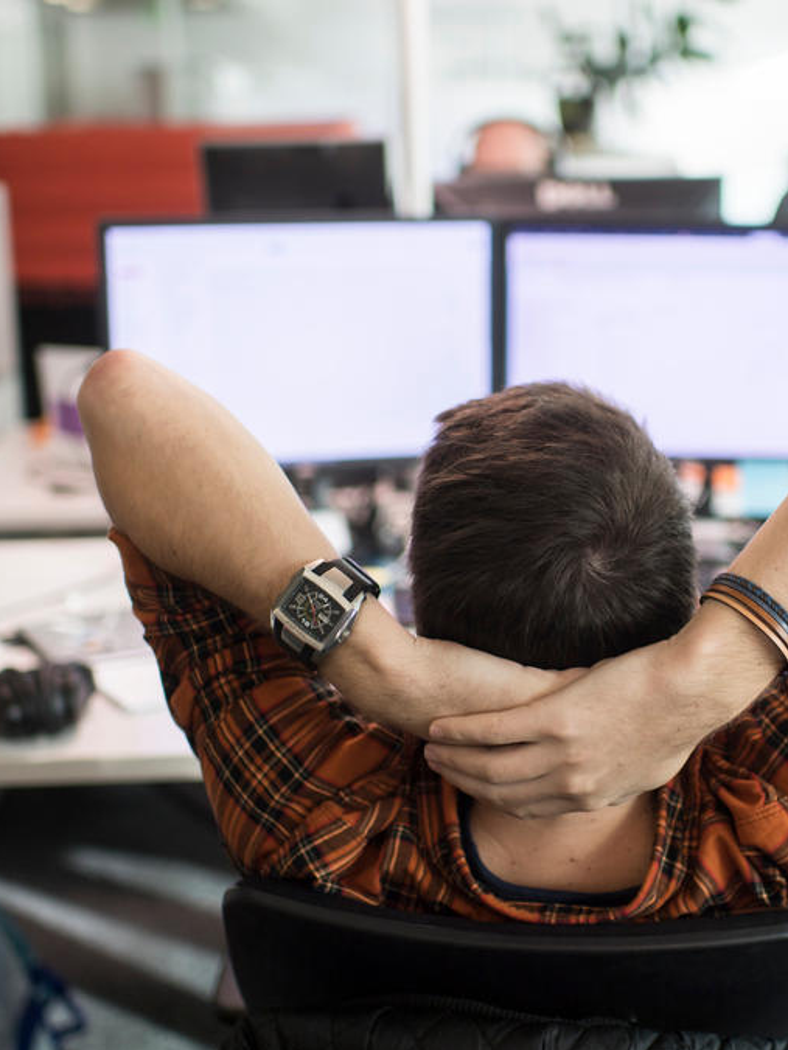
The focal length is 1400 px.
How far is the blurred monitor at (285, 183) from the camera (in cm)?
274.4
